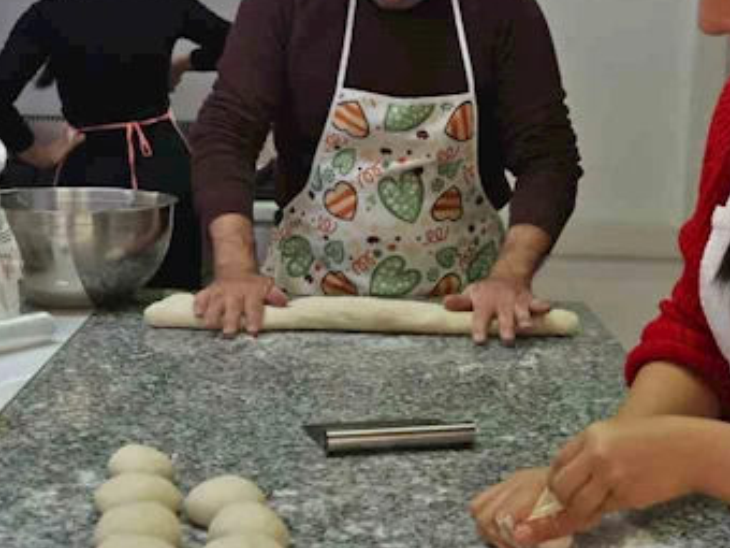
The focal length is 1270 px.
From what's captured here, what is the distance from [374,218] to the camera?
6.07 ft

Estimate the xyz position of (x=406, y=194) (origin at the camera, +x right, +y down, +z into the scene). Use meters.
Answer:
(0.06, -0.12, 1.85)

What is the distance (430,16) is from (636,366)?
0.82 m

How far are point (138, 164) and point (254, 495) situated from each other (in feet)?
5.95

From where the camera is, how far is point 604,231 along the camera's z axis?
3.83 m

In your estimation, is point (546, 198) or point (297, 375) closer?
point (297, 375)

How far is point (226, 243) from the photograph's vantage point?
1699mm

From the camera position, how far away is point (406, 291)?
1873 mm

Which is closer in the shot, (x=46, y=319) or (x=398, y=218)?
(x=46, y=319)

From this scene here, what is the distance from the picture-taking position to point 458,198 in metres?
1.89

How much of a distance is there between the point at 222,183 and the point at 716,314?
35.6 inches

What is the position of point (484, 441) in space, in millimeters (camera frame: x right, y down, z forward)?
(108, 151, 1171)

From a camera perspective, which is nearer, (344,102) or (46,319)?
(46,319)

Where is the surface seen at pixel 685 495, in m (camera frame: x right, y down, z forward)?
(0.24, 0.17, 0.97)

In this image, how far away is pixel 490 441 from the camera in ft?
3.84

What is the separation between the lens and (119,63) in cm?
264

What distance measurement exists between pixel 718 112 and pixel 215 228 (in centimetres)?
79

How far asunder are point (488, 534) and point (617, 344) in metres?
0.68

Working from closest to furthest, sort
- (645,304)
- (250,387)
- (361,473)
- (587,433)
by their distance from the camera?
(587,433)
(361,473)
(250,387)
(645,304)

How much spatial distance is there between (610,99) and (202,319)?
250 cm

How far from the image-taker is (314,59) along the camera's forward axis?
1849 mm

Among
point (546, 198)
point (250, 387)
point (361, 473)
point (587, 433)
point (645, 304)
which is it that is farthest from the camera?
point (645, 304)

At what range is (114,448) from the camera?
112cm
